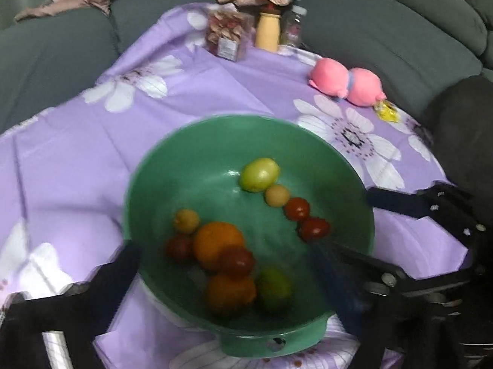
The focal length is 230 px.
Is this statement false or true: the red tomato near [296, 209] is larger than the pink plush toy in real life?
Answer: false
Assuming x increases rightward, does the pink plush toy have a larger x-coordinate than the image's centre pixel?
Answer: yes
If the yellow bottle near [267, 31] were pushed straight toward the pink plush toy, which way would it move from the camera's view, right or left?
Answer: right
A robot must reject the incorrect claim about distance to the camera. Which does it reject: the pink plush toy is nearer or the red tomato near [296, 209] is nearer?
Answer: the pink plush toy is nearer
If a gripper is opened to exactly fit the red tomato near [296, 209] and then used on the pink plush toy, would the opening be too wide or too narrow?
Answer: too narrow
